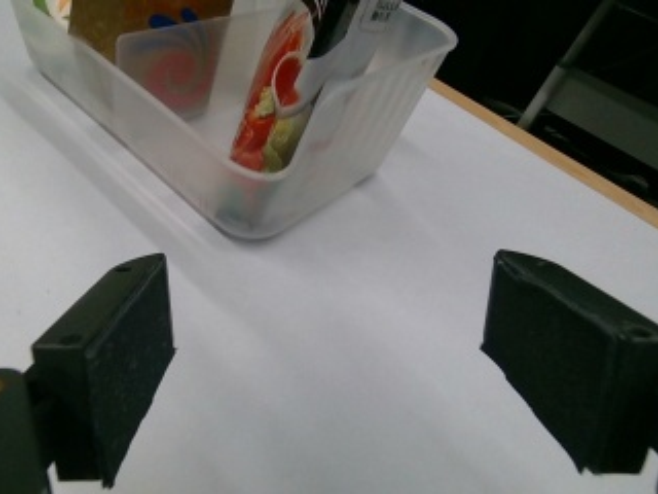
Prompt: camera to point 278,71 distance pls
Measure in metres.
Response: 0.199 m

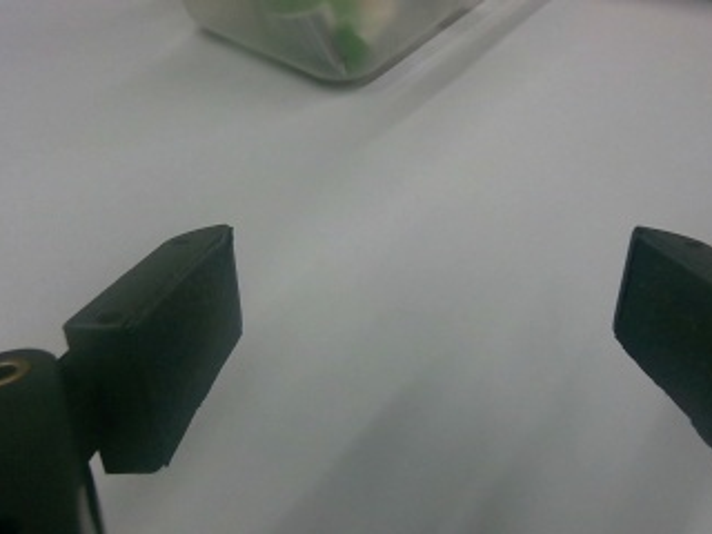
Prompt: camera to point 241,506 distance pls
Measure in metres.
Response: 0.122 m

